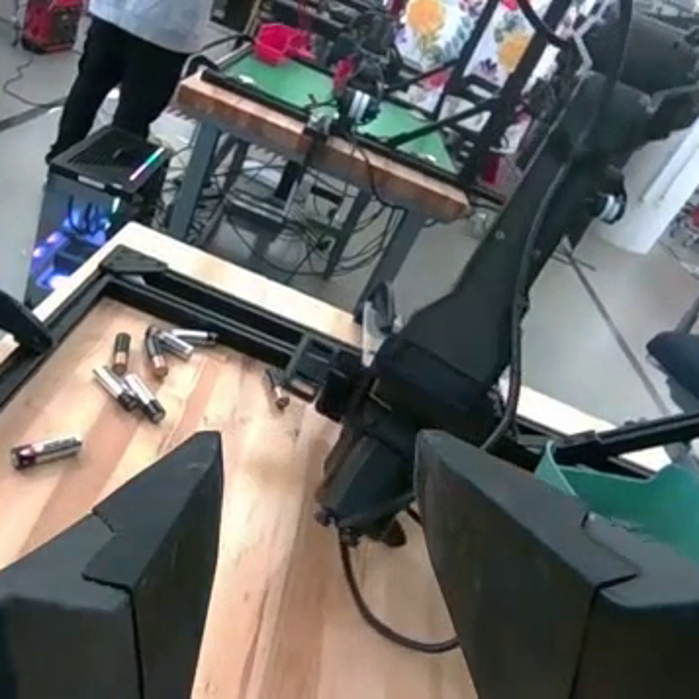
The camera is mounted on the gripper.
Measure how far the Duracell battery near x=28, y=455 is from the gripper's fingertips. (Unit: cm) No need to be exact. 39 cm
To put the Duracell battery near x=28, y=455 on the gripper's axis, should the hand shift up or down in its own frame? down
